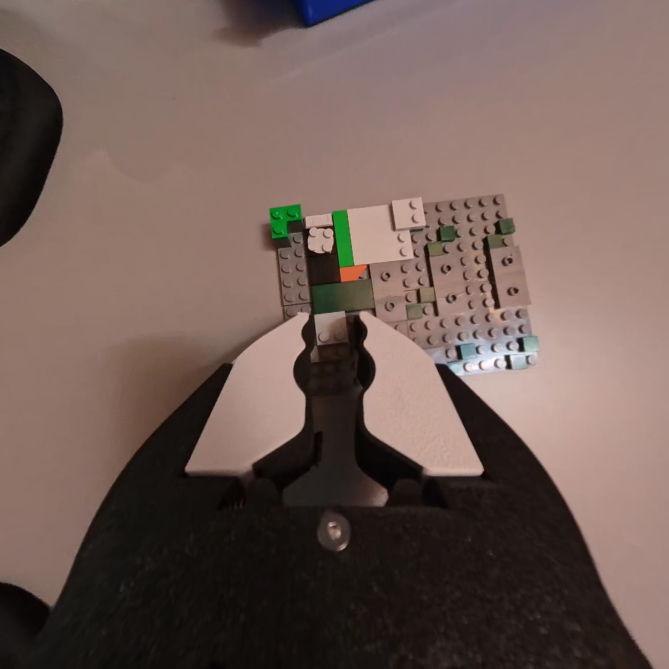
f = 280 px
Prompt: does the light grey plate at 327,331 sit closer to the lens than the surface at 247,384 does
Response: no

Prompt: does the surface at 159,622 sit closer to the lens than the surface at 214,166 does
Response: yes

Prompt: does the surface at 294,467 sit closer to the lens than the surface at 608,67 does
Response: yes

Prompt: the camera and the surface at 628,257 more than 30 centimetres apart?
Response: no

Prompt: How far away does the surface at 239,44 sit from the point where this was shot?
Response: 17.5 centimetres

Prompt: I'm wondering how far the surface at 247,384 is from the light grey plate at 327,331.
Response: 6.5 centimetres

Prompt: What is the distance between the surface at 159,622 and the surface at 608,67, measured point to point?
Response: 30.2 centimetres

